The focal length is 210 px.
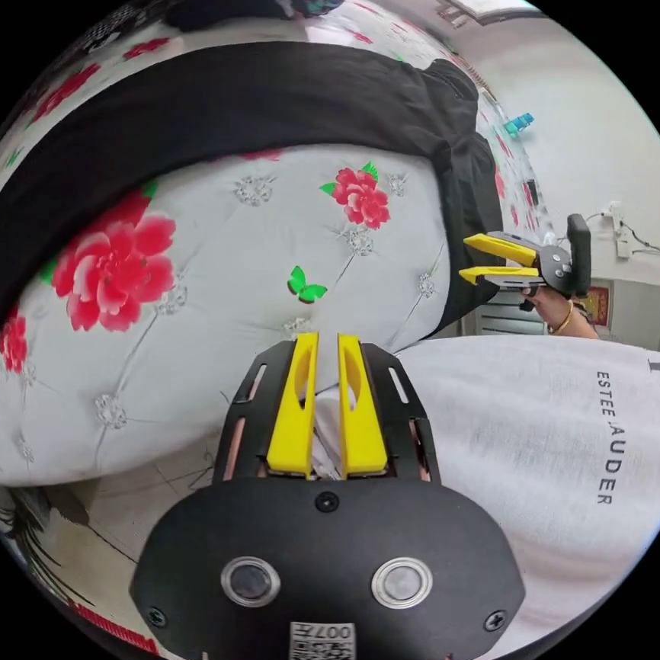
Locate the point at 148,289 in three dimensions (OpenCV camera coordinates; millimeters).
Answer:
(-145, -33, 133)

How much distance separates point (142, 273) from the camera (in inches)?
5.04

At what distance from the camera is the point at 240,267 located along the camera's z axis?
0.561 ft

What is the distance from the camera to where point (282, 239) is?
0.627ft

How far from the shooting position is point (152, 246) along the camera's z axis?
131 mm

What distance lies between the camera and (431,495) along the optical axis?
0.146 feet

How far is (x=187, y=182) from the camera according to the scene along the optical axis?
13.3cm

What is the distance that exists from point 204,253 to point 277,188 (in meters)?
0.10

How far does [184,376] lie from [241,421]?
0.12 m

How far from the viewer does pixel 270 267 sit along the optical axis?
185 mm

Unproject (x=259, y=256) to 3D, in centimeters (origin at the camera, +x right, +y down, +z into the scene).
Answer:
(-6.2, -6.5, 17.8)

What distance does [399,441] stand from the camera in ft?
0.22

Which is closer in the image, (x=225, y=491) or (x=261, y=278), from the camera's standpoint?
(x=225, y=491)

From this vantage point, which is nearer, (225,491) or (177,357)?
(225,491)

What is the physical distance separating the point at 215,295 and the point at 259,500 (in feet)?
0.53

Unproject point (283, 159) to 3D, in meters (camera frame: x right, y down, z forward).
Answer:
(-0.052, -0.188, 0.190)

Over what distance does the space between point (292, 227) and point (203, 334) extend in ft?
0.43

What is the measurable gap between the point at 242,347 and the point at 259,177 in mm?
170

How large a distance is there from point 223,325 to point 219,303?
1.9 centimetres

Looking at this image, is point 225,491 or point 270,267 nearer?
point 225,491

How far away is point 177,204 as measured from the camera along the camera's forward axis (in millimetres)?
135
